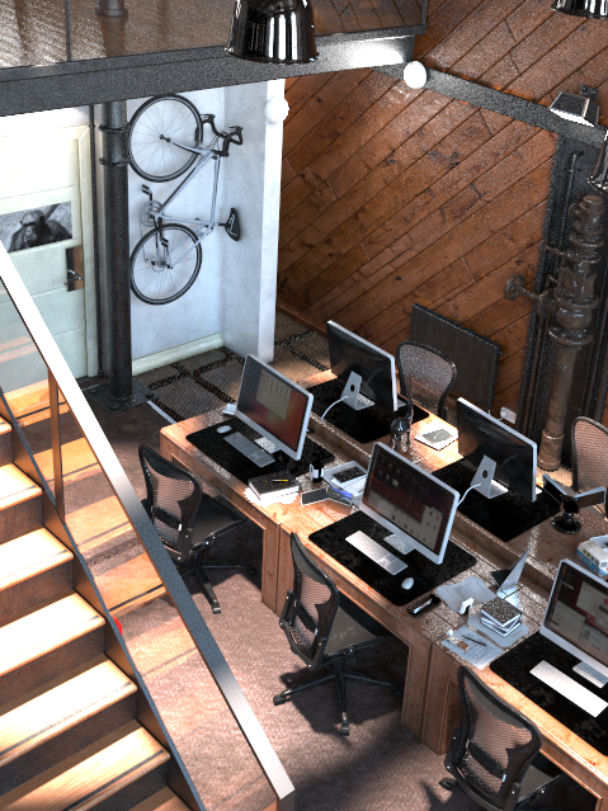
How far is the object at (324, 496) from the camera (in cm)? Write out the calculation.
Endpoints: (300, 496), (353, 497)
True size ≈ 34.2 cm
Size in the image = sqrt((353 - 300)^2 + (497 - 496)^2) = 53 px
Focal length ≈ 1130 px
Distance = focal length * true size / size in the image = 1130 * 34.2 / 53 = 729.2 cm
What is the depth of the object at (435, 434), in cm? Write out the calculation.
Endpoints: (423, 425), (452, 443)
True size ≈ 24.8 cm
Size in the image = sqrt((452 - 423)^2 + (443 - 425)^2) = 34 px
Distance = focal length * true size / size in the image = 1130 * 24.8 / 34 = 824.2 cm
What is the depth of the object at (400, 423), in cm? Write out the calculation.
Endpoints: (409, 398), (404, 454)
True size ≈ 39.7 cm
Size in the image = sqrt((409 - 404)^2 + (454 - 398)^2) = 56 px
Distance = focal length * true size / size in the image = 1130 * 39.7 / 56 = 801.1 cm
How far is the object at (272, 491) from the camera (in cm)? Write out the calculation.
Endpoints: (245, 493), (299, 486)
True size ≈ 35.5 cm
Size in the image = sqrt((299 - 245)^2 + (493 - 486)^2) = 54 px
Distance = focal length * true size / size in the image = 1130 * 35.5 / 54 = 742.9 cm
